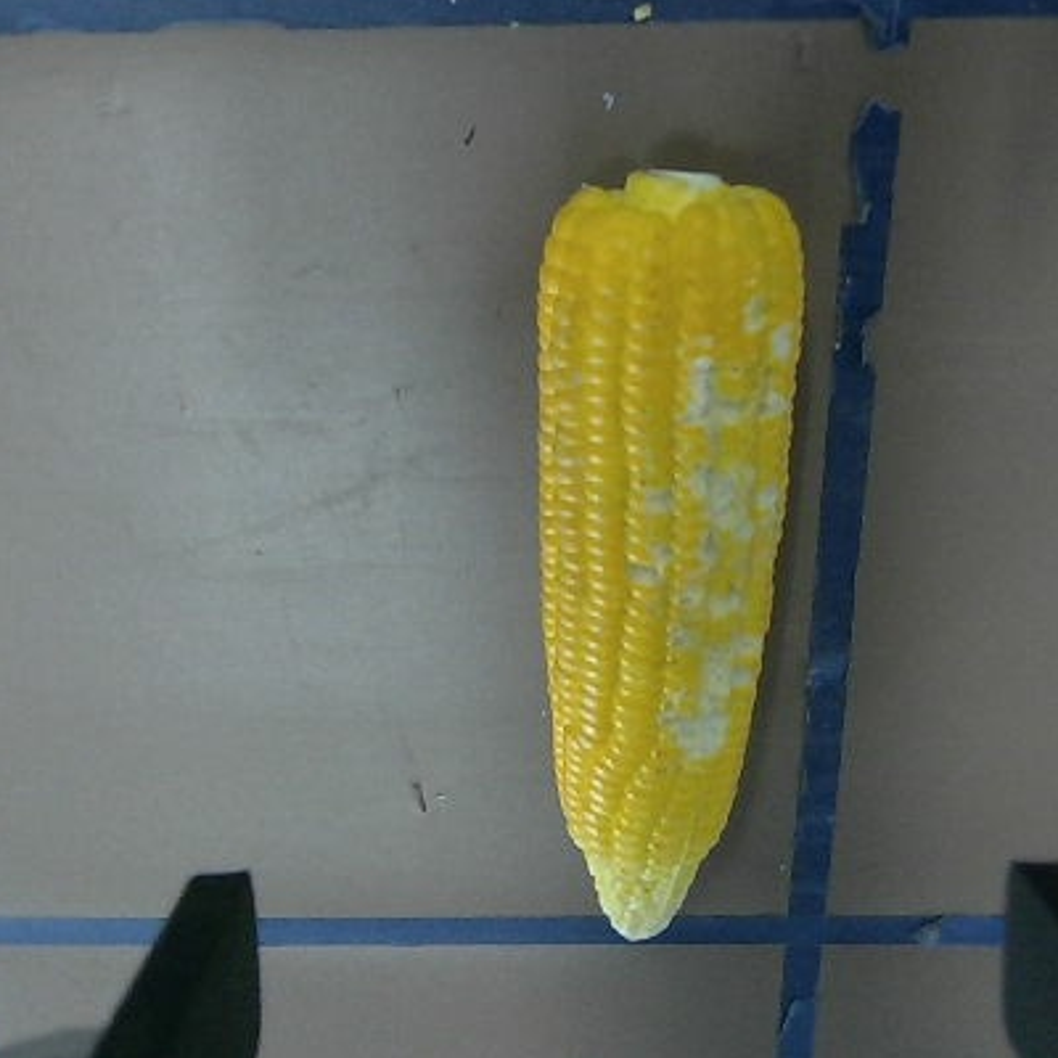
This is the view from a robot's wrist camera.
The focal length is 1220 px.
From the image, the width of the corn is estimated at 49 millimeters.
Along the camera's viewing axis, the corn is 225 millimeters out.
